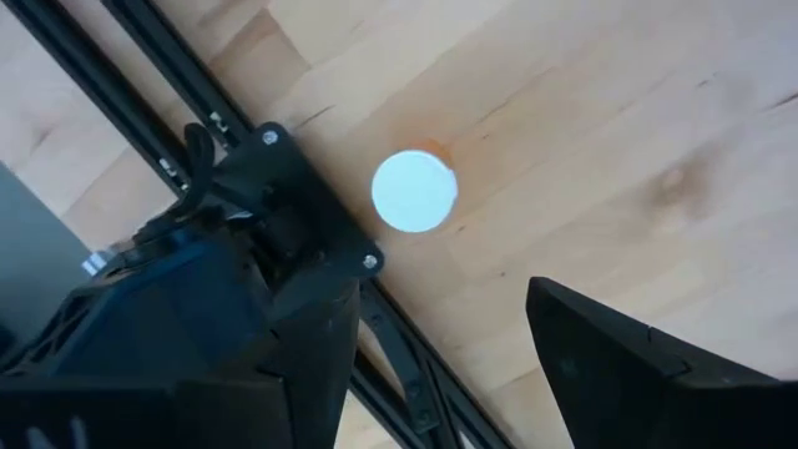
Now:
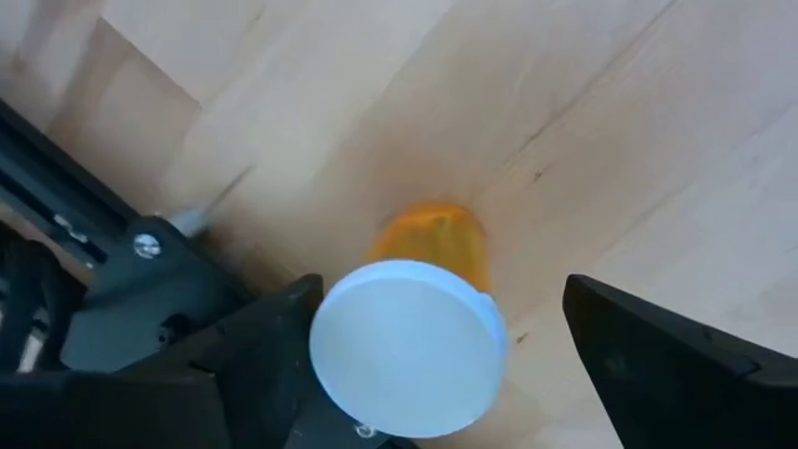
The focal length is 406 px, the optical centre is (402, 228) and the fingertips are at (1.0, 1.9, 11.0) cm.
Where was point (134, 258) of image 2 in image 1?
[258, 144]
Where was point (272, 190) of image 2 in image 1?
[337, 123]
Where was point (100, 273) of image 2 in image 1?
[234, 150]
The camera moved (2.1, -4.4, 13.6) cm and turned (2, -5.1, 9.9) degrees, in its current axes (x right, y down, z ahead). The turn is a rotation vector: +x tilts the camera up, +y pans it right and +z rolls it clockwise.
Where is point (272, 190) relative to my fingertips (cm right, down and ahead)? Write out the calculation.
Match in image 1: (337, 123)
Lens distortion: small
Corrected for the turn = (337, 123) rotated by (-2, 5.1, -9.9) degrees = (358, 148)
Parallax in x = 358 - 272 = 86 px
Pixels from centre = 358 - 402 = -44 px
Depth = (focal length · move right - pixels from centre · move ahead) / parallax = (406 · 2.1 - (-44) · 13.6) / 86 = (852.6 - (-598.4)) / 86 = 1451 / 86 = 16.9 cm
Right of the camera = (x - centre x) · depth / focal length = (272 - 402) · 16.9 / 406 = -5.4 cm
Down from the camera = (y - centre y) · depth / focal length = (190 - 228) · 16.9 / 406 = -1.6 cm
Offset = (right, down, depth) - fingertips = (-5.4, -1.6, 16.9) - (1.0, 1.9, 11.0) = (-6.4, -3.5, 5.9) cm
Between the fingers? no
